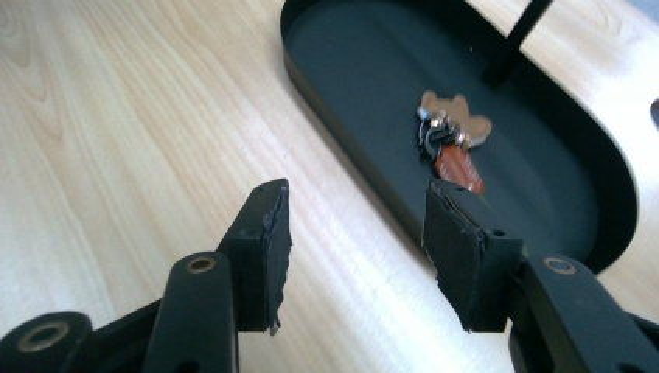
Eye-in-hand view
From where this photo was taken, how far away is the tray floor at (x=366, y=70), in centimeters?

28 cm

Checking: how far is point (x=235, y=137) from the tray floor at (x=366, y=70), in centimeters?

12 cm

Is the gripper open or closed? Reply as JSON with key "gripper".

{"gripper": "open"}

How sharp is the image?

Slightly soft and blurry

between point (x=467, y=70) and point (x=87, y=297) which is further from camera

point (x=467, y=70)

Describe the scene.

A wrist or gripper camera looks down at a pale wood-grain surface, with two black gripper fingers reaching in from the bottom. A dark tray with rounded ends sits at the upper right. Inside it is a small item with a tan shaped piece, metal parts and a reddish-brown piece.

